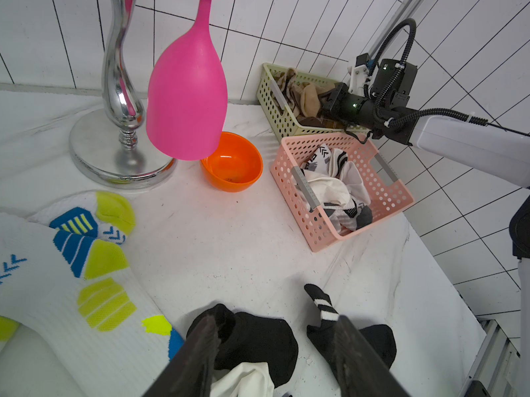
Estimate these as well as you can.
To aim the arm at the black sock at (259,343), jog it 1 cm left and 20 cm down.
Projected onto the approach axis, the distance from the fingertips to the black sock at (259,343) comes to 12 cm.
